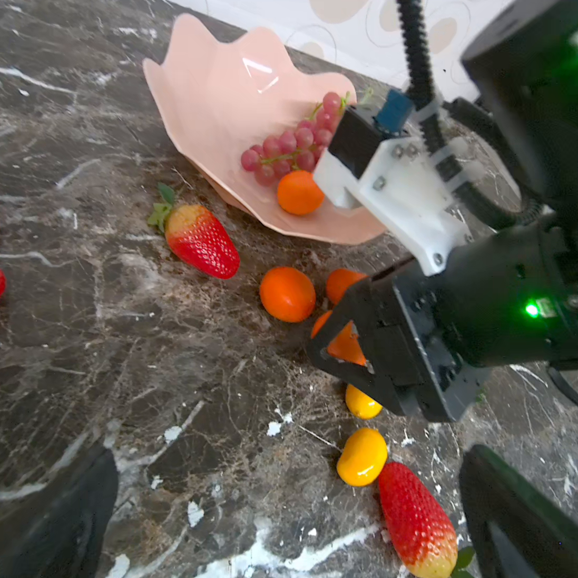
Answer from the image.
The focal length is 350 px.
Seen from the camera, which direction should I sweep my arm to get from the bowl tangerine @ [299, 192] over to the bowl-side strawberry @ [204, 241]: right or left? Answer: left
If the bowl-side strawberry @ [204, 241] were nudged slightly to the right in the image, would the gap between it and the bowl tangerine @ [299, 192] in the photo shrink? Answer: yes
